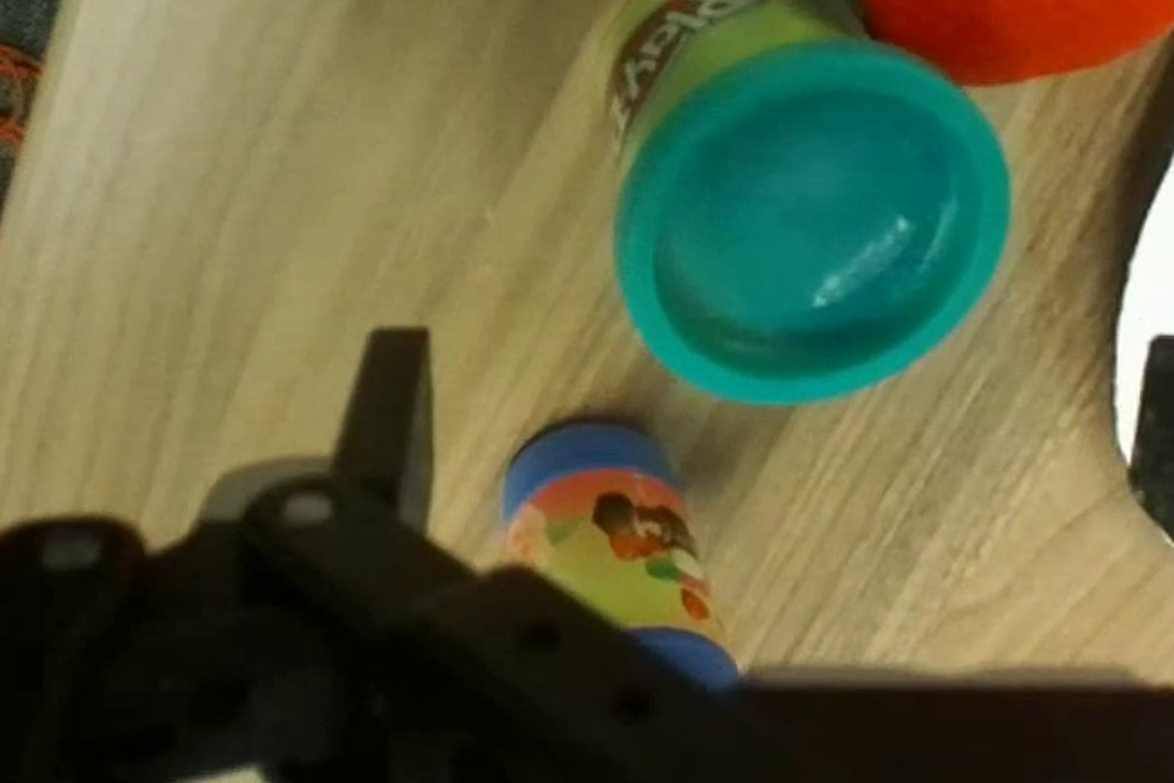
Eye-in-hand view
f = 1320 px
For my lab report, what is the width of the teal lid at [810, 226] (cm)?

5.0

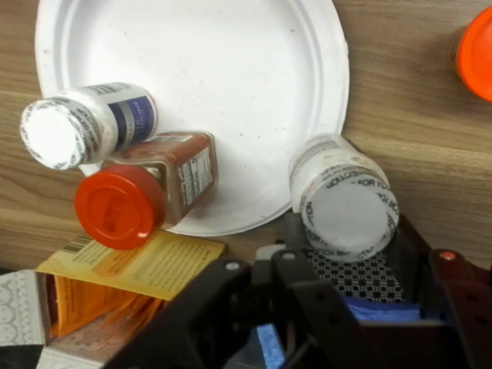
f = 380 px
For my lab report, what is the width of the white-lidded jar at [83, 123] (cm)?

4.5

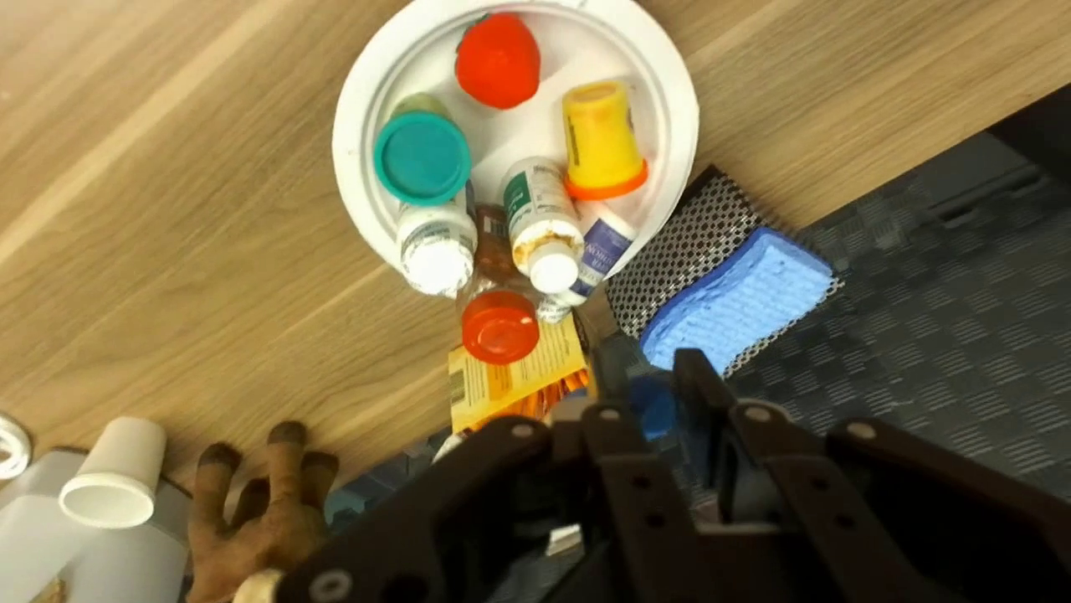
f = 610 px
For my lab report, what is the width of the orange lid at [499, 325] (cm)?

4.3

